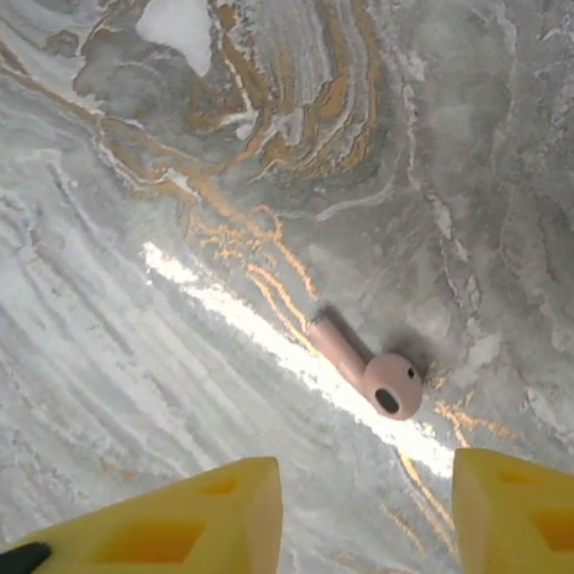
Question: Which way, left or right, would I slide the gripper in a photo edit to move it toward the white fleck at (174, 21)?
a. right
b. left
Answer: b. left

Question: Does a push to the right in the image carry the pink earbud at (389, 379) toward or away from the white fleck?
a. toward
b. away from
Answer: b. away from

Question: In a 1x2 grid whose cells are indexed by decreasing x, which cell contains the pink earbud at (389, 379), column 0 or column 1?
a. column 1
b. column 0
Answer: b. column 0

